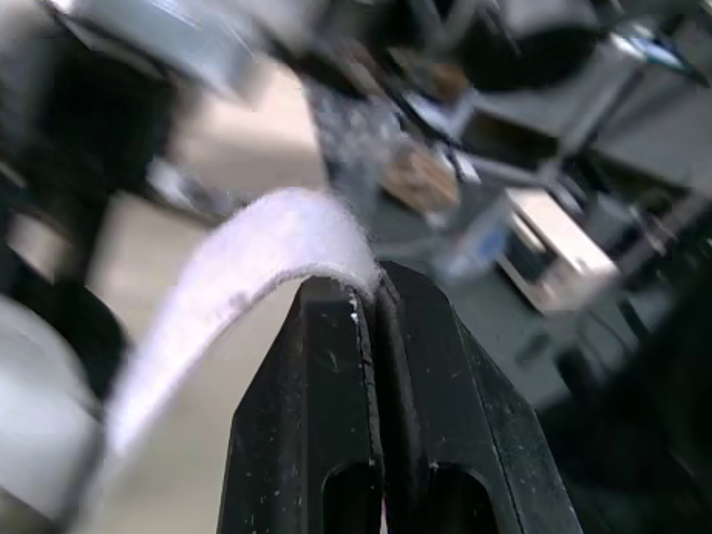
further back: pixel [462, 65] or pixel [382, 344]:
pixel [462, 65]
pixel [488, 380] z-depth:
0.070 metres
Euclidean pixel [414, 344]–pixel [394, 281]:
0.014 metres
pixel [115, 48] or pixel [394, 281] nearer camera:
pixel [394, 281]
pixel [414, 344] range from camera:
0.071 metres
